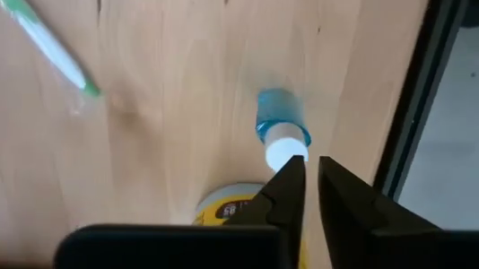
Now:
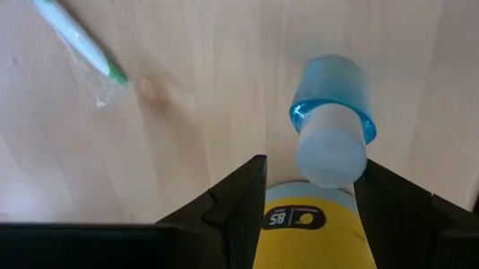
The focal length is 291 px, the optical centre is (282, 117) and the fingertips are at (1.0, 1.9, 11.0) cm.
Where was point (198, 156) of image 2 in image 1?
[157, 162]
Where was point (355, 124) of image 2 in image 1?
[300, 136]
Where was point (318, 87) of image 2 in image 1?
[275, 111]
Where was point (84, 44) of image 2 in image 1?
[64, 61]
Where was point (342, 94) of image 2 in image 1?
[291, 116]
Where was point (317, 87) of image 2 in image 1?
[273, 111]
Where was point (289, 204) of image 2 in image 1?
[237, 199]
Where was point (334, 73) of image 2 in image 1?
[283, 102]
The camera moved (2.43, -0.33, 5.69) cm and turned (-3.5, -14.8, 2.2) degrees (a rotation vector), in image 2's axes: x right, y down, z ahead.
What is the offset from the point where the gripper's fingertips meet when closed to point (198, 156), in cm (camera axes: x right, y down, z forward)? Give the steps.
Match in image 1: (157, 162)
Lens distortion: small
With the camera's turn undone = (157, 162) rotated by (3.5, 14.8, -2.2) degrees = (241, 144)
Shift in x = 241 - 198 = 43 px
Pixels from centre = 241 - 282 = -41 px
Depth = (focal length · move right - pixels from centre · move ahead) / shift = (291 · 2.43 - (-41) · 5.69) / 43 = (707.13 - (-233.29)) / 43 = 940.42 / 43 = 21.9 cm
Right of the camera = (x - centre x) · depth / focal length = (198 - 282) · 21.9 / 291 = -6.3 cm
Down from the camera = (y - centre y) · depth / focal length = (156 - 117) · 21.9 / 291 = 2.9 cm
From the fingertips = (right, down, depth) - fingertips = (-6.3, 2.9, 21.9) - (1.0, 1.9, 11.0) = (-7.3, 1.0, 10.9) cm
Between the fingers? no
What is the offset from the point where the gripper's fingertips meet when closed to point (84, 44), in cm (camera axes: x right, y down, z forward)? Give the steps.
Match in image 1: (64, 61)
Lens distortion: small
With the camera's turn undone = (64, 61) rotated by (3.5, 14.8, -2.2) degrees = (161, 57)
Shift in x = 161 - 84 = 77 px
Pixels from centre = 161 - 282 = -121 px
Depth = (focal length · move right - pixels from centre · move ahead) / shift = (291 · 2.43 - (-121) · 5.69) / 77 = (707.13 - (-688.49)) / 77 = 1395.62 / 77 = 18.1 cm
Right of the camera = (x - centre x) · depth / focal length = (84 - 282) · 18.1 / 291 = -12.3 cm
Down from the camera = (y - centre y) · depth / focal length = (44 - 117) · 18.1 / 291 = -4.5 cm
From the fingertips = (right, down, depth) - fingertips = (-12.3, -4.5, 18.1) - (1.0, 1.9, 11.0) = (-13.3, -6.4, 7.1) cm
Between the fingers? no
